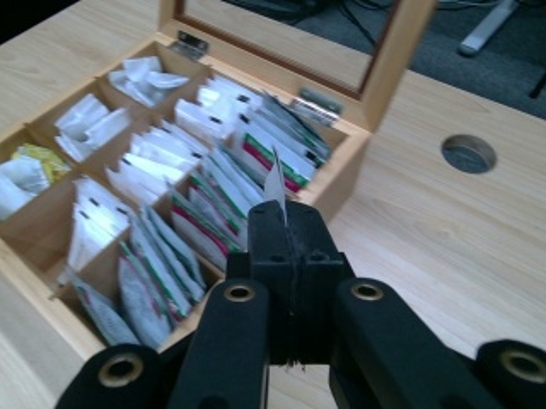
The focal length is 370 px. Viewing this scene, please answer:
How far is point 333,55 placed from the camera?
1.449 feet

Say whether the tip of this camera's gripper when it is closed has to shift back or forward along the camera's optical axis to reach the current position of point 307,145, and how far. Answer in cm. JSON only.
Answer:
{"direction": "forward", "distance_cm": 13.6}

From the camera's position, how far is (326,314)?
0.080 meters

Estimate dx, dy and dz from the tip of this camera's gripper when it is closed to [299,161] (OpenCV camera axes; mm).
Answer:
(15, -34, 128)

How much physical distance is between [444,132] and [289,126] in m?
0.198

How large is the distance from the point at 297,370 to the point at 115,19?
1.634 feet

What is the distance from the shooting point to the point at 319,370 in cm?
25.2

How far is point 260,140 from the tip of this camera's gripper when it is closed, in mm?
151

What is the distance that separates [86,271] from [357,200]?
0.223 meters

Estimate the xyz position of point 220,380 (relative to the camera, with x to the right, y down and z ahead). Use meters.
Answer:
(-0.007, 0.024, 0.050)

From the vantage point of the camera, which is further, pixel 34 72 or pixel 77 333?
pixel 34 72

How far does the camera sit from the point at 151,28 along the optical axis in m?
0.481

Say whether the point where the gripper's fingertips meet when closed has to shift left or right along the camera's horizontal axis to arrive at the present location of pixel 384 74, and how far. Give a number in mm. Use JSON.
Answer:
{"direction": "right", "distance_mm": 73}

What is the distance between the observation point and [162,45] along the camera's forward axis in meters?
0.335

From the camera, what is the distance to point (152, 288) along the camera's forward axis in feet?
0.672

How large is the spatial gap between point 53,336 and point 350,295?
270 mm

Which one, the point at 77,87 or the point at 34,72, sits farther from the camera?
the point at 34,72

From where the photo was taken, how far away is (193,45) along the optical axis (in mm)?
329

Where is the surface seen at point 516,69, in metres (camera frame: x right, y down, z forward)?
(0.944, -0.528, 1.495)

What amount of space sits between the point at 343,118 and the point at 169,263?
0.167m

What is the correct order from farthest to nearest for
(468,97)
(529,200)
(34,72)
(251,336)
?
(34,72) → (468,97) → (529,200) → (251,336)

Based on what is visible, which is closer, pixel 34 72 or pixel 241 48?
pixel 241 48

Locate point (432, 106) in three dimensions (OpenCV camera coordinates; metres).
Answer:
(0.166, -0.103, 0.397)

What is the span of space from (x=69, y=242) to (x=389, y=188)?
273mm

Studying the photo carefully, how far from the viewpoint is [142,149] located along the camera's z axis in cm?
26.8

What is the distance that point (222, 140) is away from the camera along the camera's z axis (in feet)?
0.828

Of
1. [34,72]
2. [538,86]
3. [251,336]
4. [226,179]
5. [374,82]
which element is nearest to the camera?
[251,336]
